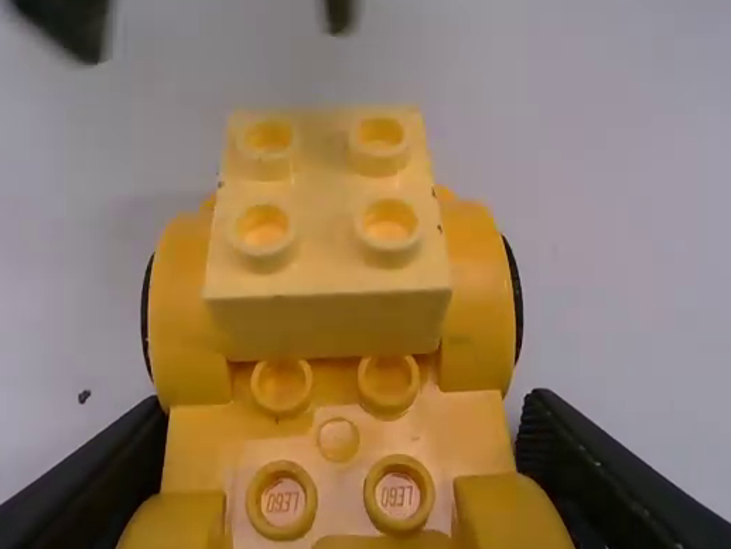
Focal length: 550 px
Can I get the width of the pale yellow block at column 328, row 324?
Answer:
32 millimetres
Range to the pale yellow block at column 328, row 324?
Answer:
76 millimetres
